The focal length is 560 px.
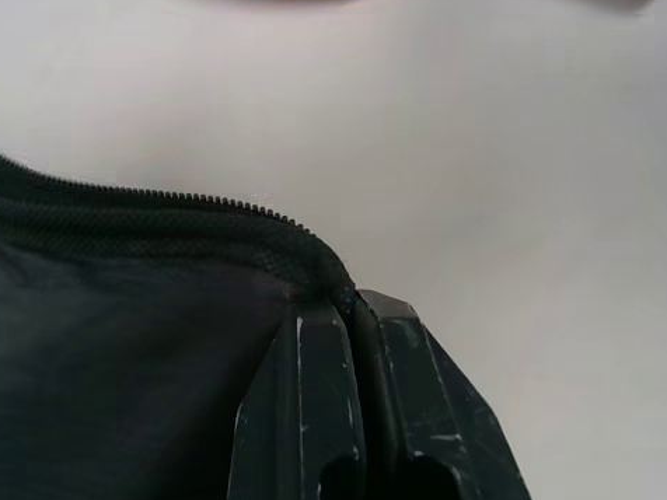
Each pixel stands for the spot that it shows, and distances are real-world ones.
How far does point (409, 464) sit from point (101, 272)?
0.084 m

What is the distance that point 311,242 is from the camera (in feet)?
0.333

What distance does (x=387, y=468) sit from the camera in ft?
0.202

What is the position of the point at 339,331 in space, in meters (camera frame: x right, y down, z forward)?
(0.001, 0.011, 0.076)

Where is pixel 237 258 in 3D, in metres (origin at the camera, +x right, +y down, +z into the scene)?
(-0.019, 0.002, 0.108)

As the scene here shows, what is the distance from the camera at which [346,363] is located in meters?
0.071

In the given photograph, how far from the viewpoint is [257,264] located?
10.7cm

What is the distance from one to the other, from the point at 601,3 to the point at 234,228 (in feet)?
0.644

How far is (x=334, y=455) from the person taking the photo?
5.9 centimetres

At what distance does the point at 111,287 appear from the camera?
114mm

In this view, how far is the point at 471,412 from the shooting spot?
2.63 inches

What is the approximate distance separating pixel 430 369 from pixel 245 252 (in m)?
0.049

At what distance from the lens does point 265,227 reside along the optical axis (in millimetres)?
105

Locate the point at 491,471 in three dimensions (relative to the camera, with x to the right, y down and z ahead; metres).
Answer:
(0.017, 0.024, 0.060)

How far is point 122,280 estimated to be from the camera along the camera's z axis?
114 millimetres
